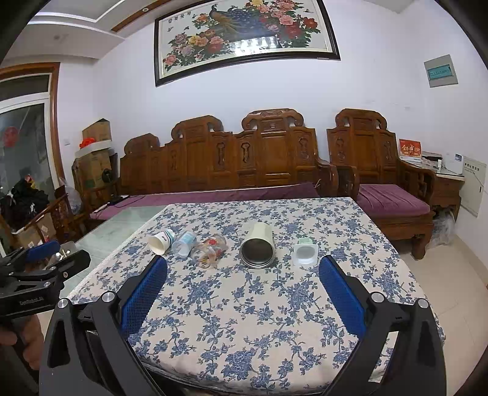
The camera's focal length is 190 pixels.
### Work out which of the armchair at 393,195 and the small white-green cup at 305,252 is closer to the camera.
The small white-green cup.

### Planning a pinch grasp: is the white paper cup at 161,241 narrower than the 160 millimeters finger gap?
Yes.

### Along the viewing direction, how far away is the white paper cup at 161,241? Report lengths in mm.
554 millimeters.

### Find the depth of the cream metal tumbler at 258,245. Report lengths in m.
0.50 meters.

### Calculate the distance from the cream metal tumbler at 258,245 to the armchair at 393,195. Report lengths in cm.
113 centimeters.

